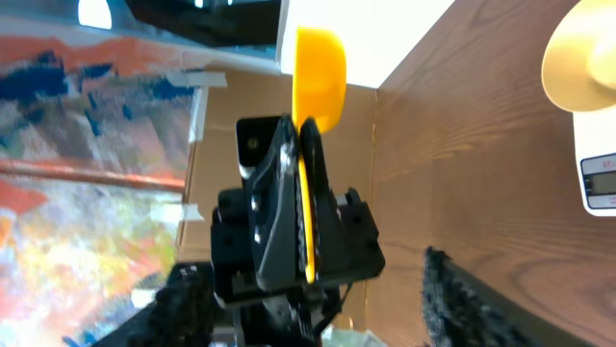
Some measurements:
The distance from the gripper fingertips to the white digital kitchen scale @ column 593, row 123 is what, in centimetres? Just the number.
40.1
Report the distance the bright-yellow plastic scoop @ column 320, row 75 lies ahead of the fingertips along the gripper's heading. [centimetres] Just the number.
9.6
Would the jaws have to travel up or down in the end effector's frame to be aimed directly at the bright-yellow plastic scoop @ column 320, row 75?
up
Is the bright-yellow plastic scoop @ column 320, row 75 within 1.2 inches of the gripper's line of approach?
Nope.
